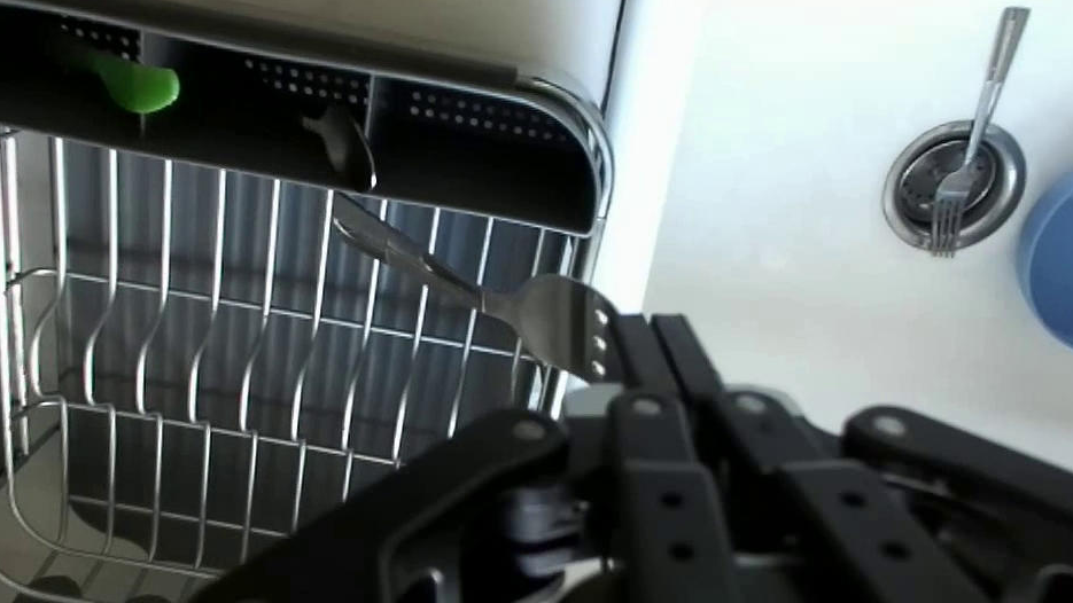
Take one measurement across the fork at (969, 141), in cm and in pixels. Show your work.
Physical span ≈ 20.6 cm
Edge pixels: (934, 256), (1012, 7)
Apparent span = sqrt((1012 - 934)^2 + (256 - 7)^2) = 261 px
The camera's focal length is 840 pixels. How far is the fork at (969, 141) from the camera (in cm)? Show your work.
Depth = focal length * physical span / apparent span = 840 * 20.6 / 261 = 66.3 cm
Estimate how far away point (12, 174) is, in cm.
46.0
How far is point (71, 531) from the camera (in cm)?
56.9
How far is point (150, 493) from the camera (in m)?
0.556
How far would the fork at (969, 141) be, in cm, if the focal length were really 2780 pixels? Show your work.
Depth = focal length * physical span / apparent span = 2780 * 20.6 / 261 = 219.4 cm
